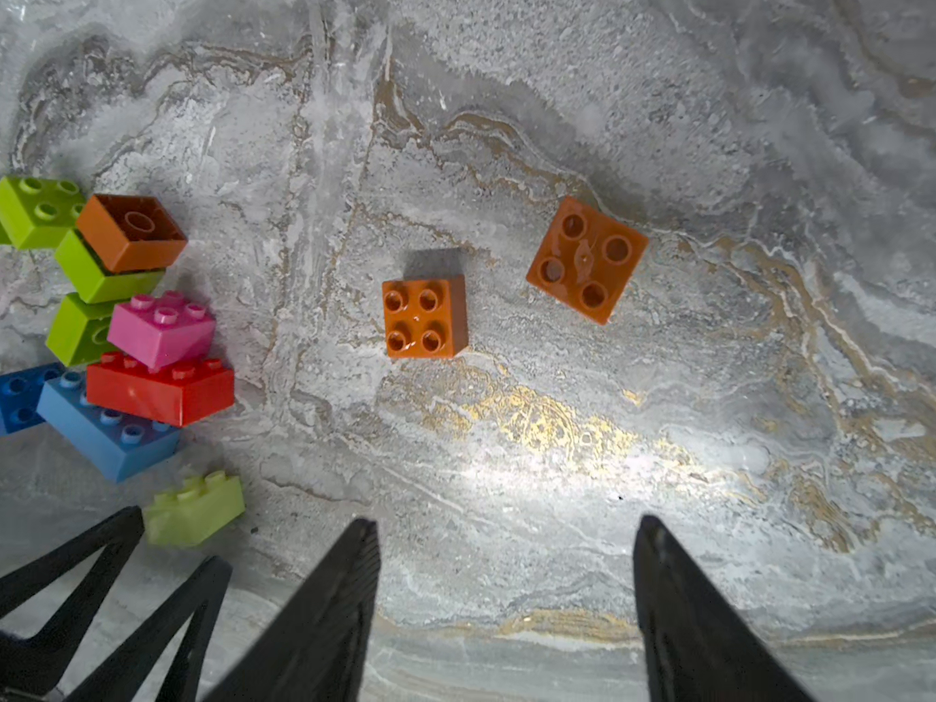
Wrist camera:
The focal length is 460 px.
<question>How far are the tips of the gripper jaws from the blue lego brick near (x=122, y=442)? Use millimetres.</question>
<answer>245 millimetres away.</answer>
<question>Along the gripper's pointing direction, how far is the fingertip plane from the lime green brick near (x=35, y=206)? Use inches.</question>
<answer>It's 6.5 inches.</answer>
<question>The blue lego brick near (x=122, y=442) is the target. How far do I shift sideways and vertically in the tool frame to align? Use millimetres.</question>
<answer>It's 200 millimetres left and 85 millimetres down in the gripper's frame.</answer>
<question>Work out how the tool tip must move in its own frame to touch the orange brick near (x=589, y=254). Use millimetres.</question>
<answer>In the end effector's own frame, reaching the orange brick near (x=589, y=254) takes a move of 26 millimetres right, 27 millimetres up and 81 millimetres forward.</answer>
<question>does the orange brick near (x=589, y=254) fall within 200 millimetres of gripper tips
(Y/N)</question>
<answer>Y</answer>
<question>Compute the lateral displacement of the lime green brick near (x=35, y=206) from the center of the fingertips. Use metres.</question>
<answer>0.248 metres left or so.</answer>
